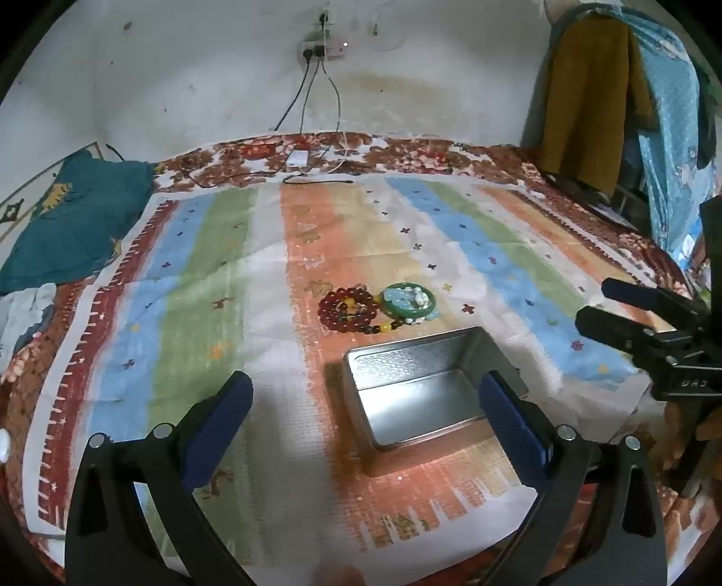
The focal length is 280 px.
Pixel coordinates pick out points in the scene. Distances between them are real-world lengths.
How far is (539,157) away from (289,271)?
130.7cm

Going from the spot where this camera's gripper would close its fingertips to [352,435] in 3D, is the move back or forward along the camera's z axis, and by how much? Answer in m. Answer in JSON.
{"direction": "forward", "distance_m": 0.101}

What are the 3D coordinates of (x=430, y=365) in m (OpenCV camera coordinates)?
(0.066, 0.070, 0.275)

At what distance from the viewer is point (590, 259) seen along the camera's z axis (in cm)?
57.6

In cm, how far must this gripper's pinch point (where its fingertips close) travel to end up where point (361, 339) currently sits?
19.4

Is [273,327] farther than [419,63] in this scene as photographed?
No

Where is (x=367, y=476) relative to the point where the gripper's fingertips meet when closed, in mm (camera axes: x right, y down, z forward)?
(1, 117, 70)

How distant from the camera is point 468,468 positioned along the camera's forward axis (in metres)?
0.202

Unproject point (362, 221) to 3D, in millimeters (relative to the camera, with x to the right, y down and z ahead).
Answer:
(-8, -157, 556)

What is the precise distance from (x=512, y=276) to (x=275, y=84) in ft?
3.365

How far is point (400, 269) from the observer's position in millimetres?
438

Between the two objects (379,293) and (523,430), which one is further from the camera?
(379,293)

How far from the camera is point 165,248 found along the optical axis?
44.1 cm

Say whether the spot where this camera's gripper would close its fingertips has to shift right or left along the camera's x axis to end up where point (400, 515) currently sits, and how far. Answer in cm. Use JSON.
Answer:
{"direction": "right", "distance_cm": 2.7}

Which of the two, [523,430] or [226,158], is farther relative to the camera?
[226,158]

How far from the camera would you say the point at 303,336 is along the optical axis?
31.7cm

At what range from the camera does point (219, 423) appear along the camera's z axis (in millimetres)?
76

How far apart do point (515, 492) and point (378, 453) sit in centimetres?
13.3

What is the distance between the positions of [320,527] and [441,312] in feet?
0.983

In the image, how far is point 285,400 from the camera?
0.248 m

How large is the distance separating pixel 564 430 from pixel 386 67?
1.234 m

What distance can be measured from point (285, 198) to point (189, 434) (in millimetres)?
635

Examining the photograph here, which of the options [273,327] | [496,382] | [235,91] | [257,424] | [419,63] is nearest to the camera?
[496,382]

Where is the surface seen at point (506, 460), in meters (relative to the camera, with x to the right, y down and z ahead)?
(0.130, 0.152, 0.201)

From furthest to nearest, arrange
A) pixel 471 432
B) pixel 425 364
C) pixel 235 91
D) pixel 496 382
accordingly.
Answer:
pixel 235 91 > pixel 425 364 > pixel 471 432 > pixel 496 382

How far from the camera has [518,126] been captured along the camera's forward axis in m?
1.116

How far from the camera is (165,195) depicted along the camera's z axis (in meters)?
0.619
